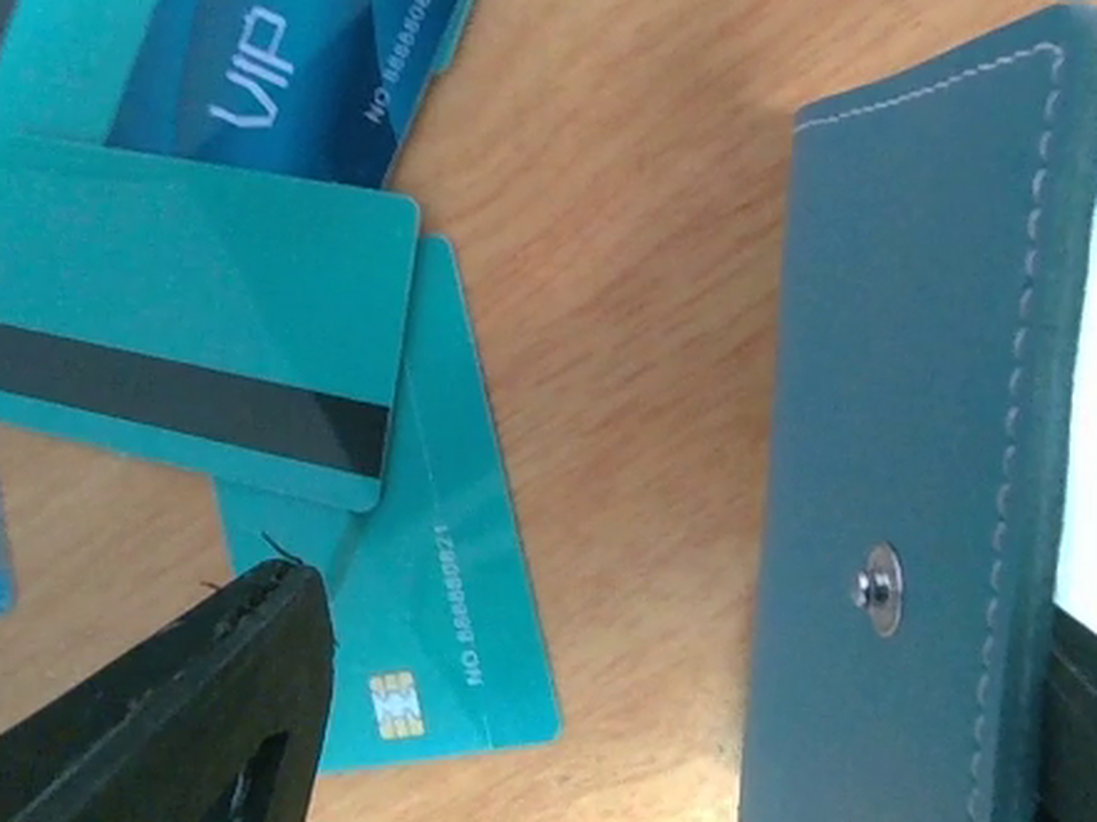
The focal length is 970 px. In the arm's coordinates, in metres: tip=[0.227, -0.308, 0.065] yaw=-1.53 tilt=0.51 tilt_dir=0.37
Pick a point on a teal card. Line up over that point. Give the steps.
Teal card: pixel (443, 666)
Where the gripper would land: (700, 501)
Error right in the picture ≈ -0.043 m
Error up in the picture ≈ -0.030 m
Picture right, in the arm's axes = (cos(yaw), sin(yaw)) = (cos(-1.53), sin(-1.53)) = (0.041, -0.999)
Picture up, in the arm's axes = (-sin(yaw), cos(yaw)) = (0.999, 0.041)
Move = error right · picture right + error up · picture up = -0.043 · (0.041, -0.999) + (-0.030) · (0.999, 0.041) = (-0.032, 0.042) m
Goal = tip + move = (0.227, -0.308) + (-0.032, 0.042) = (0.195, -0.266) m
Length of the move = √((-0.032)² + 0.042²) = 0.053 m
Already lined up (within 0.02 m)? 0.053 ≥ 0.02, so no
